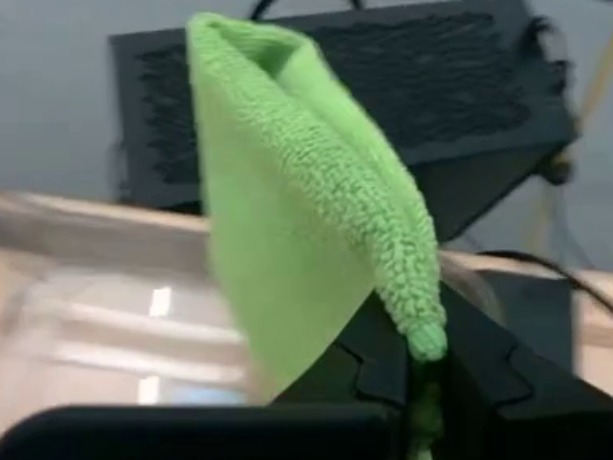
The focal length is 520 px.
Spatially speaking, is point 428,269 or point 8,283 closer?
point 428,269

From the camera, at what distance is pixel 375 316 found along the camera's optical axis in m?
0.084

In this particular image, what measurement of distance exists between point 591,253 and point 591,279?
1.039 metres

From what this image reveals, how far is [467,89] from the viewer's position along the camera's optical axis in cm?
68.0

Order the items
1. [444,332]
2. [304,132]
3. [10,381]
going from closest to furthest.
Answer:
1. [444,332]
2. [304,132]
3. [10,381]

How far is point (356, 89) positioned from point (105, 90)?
81.0 cm

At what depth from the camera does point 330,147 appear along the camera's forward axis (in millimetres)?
113

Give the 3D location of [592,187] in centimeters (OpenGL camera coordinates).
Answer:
(73.1, 10.8, -126.3)

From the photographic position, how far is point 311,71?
0.440 feet

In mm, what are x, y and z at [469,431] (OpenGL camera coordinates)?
(21, -26, -67)

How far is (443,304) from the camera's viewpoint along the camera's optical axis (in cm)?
8.8

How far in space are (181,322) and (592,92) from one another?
1.393 metres

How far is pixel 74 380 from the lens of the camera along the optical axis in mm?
290

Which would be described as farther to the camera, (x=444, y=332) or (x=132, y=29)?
(x=132, y=29)

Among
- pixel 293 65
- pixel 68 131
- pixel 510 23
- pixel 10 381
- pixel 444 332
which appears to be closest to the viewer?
pixel 444 332

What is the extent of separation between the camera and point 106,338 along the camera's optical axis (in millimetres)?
297

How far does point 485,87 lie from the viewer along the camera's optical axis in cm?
68.2

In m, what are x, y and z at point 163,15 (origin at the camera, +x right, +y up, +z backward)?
(-0.361, 0.546, -1.334)

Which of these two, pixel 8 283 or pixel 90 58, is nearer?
pixel 8 283

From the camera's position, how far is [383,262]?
0.293ft

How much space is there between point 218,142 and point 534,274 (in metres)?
0.221

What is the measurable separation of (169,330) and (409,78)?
506 millimetres

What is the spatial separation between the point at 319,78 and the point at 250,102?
19 mm
